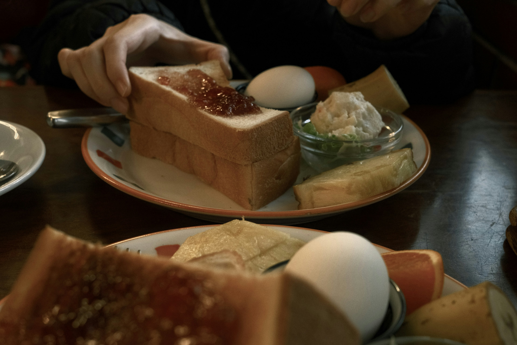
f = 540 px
[request] From where the camera sits, does the piece of toast on plate at (201, 122) lie nearer than the foreground plate at (295, 233)? (Y/N)
[reply] N
[request] From where the camera sits, does pixel (483, 263) lie nearer than the peeled hard-boiled egg at (346, 277)? (Y/N)
[reply] N
[request] From where the camera sits, does the small glass bowl at (343, 148) lie nearer than pixel (354, 188)? (Y/N)
[reply] N
[request] So how far away from us is pixel (408, 198) in this picture? Use a full sentence.
[reply] Pixel (408, 198) is at a depth of 36.5cm.
[request] How far is pixel (498, 180) from where the picture was taken? Use a full sentence.
[reply] The camera is separated from pixel (498, 180) by 38.6cm.
[request] Tell me the distance between the piece of toast on plate at (201, 122) and the peeled hard-boiled egg at (346, 277). Use a full sentence.
[reply] The straight-line distance between the piece of toast on plate at (201, 122) and the peeled hard-boiled egg at (346, 277) is 19.5cm.
[request] How much distance lies between the foreground plate at (295, 233) and the small glass bowl at (343, 148), point to point? Use a full sentence.
[reply] The direct distance between the foreground plate at (295, 233) and the small glass bowl at (343, 148) works out to 11.9cm.
